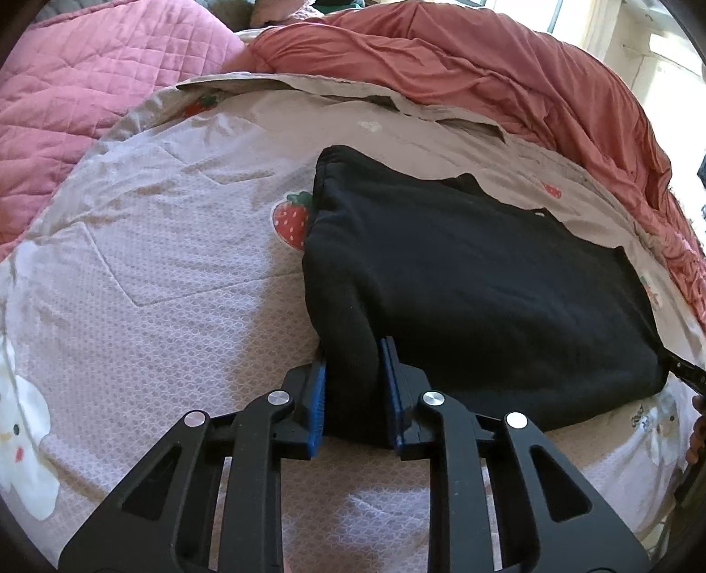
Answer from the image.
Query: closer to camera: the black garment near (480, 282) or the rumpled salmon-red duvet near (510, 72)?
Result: The black garment
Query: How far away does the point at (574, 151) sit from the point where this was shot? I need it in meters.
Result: 0.444m
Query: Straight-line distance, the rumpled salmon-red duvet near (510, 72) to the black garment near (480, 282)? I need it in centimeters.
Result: 57.1cm
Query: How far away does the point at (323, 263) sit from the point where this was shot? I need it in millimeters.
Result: 128mm
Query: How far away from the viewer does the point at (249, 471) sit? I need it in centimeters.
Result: 4.8cm
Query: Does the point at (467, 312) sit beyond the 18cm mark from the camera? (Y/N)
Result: N
